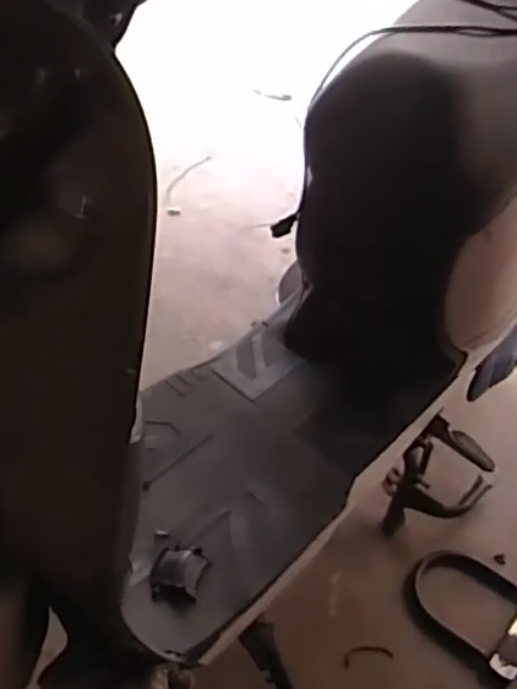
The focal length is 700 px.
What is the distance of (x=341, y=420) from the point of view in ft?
2.982

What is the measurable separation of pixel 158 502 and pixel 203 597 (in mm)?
134

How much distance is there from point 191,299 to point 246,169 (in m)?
0.748

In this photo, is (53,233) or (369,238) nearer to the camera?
(53,233)

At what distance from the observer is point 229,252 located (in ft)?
6.372

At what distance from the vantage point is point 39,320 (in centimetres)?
36.5

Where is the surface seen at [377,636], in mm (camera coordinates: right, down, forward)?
(189, 464, 1098)

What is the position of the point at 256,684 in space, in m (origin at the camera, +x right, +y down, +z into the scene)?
(-0.003, 0.486, 0.979)

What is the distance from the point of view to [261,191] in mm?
2215

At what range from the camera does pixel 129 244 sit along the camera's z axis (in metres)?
0.352

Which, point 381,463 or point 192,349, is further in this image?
point 192,349

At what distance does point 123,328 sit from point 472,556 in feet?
3.493

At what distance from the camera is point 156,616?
28.33 inches

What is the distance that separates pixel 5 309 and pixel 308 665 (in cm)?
89.7

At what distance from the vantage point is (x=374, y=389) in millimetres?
890

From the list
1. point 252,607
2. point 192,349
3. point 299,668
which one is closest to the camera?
point 252,607

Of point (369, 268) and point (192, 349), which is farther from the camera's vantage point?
point (192, 349)

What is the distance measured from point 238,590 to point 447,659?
1.716 ft

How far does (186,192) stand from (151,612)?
68.45 inches

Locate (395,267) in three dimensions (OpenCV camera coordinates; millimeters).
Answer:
(160, -90, 839)

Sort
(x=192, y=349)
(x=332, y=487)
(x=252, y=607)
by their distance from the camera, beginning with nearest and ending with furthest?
(x=252, y=607)
(x=332, y=487)
(x=192, y=349)

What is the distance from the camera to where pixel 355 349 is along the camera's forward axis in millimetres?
900

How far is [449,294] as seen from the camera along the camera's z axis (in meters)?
0.848
